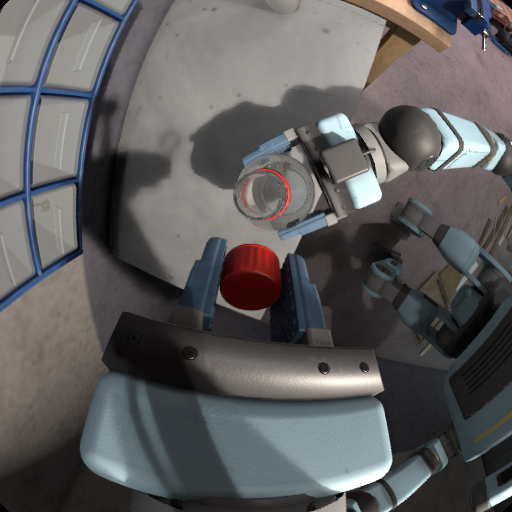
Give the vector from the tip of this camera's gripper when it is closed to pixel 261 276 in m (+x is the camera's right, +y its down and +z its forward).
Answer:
(0.006, 0.002, -0.026)

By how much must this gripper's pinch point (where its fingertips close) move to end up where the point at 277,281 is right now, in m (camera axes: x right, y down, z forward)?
(0.014, 0.005, -0.022)

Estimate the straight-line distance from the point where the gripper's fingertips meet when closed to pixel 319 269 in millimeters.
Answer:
1351

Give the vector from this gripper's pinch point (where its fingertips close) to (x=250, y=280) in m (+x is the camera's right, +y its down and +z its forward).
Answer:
(0.000, 0.004, -0.023)

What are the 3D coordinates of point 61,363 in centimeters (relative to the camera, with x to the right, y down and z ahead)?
(-52.6, 29.1, 35.4)

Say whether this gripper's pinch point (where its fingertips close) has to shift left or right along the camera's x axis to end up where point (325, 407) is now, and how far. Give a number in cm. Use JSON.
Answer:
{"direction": "right", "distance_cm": 2.4}

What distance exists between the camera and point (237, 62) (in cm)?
27.6

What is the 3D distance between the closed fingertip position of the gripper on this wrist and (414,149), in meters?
0.19

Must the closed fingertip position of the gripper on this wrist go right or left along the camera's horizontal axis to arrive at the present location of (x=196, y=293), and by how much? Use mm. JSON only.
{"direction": "left", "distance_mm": 20}

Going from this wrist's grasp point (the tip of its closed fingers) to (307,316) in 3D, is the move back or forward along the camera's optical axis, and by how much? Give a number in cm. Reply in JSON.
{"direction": "back", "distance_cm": 4.4}

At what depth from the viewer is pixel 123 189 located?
0.41 metres

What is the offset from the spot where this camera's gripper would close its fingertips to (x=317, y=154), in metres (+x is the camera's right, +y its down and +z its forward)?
(0.060, -0.103, 0.047)

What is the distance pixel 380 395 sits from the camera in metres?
1.28

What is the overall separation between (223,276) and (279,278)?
30mm

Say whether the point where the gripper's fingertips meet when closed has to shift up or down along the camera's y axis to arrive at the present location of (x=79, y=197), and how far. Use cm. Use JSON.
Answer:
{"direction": "up", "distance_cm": 7.8}

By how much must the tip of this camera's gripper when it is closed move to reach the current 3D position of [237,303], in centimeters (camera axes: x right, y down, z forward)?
(-0.7, 1.9, -1.2)

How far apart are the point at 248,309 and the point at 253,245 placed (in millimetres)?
37

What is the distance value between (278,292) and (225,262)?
3.4cm

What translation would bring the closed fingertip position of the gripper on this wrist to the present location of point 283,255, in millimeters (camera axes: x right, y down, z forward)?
(58, -9, 293)

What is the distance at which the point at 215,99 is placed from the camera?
31.3 centimetres
